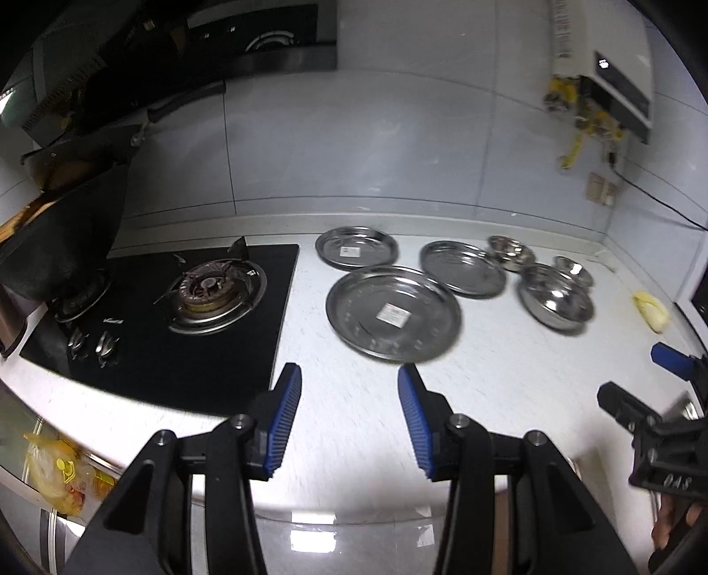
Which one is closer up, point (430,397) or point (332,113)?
Point (430,397) is closer to the camera.
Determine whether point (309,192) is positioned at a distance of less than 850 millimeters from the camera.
yes
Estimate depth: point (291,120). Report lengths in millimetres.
I'd say 443 millimeters.
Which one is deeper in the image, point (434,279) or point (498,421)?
Looks like point (434,279).
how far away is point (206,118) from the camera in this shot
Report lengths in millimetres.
It's about 415 millimeters away.
